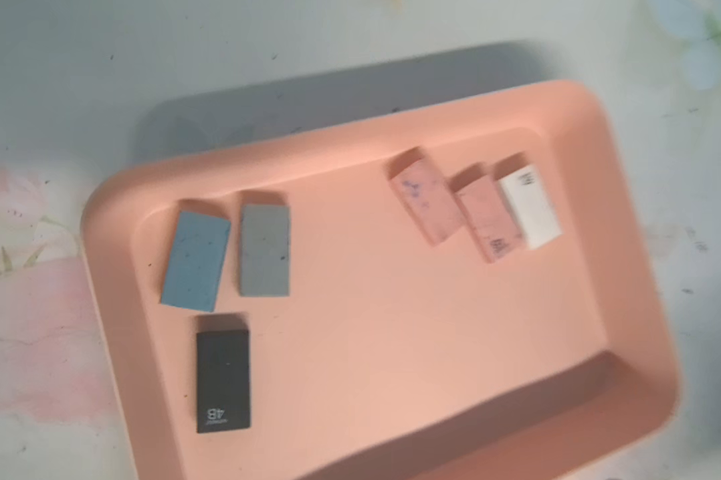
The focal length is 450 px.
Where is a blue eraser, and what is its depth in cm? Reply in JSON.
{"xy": [201, 236], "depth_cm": 22.5}
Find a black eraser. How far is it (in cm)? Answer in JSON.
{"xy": [219, 347], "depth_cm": 22.2}
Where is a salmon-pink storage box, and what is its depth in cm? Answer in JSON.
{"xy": [451, 376], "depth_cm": 25.7}
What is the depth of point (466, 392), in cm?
25.9
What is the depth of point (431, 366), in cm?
25.5
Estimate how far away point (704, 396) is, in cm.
30.1
